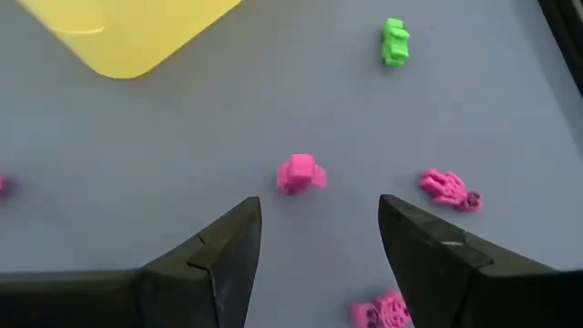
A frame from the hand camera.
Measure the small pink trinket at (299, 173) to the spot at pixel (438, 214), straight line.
roughly 96 millimetres
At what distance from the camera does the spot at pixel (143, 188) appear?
roughly 140 millimetres
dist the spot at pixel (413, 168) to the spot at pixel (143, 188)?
roughly 146 millimetres
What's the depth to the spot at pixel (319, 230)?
roughly 152 millimetres
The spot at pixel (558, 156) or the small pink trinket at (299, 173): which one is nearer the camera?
the small pink trinket at (299, 173)
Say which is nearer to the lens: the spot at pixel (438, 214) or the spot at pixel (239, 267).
the spot at pixel (239, 267)
